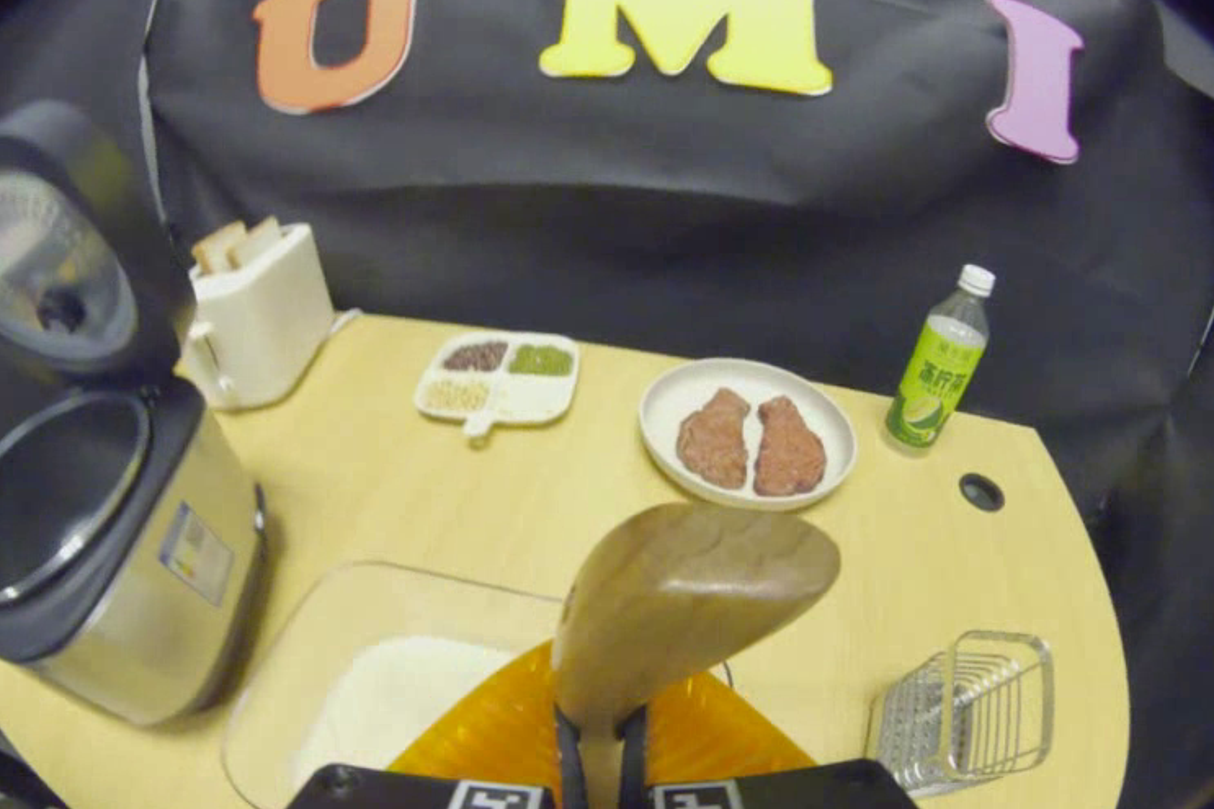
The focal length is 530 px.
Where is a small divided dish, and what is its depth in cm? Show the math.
Position in the image: (512, 388)
Edge pixels: (419, 381), (574, 389)
Size in the image = √((574 − 419)² + (389 − 381)²) = 155 px
Actual size ≈ 16.6 cm
Depth = focal length × actual size ÷ size in the image = 530 × 16.6 ÷ 155 = 56.8 cm
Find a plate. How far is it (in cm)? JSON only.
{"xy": [678, 393], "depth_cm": 52.5}
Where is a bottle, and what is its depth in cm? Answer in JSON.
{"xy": [955, 330], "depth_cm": 38.0}
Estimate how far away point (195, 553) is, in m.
0.236
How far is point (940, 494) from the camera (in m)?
0.422
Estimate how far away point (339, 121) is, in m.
0.541
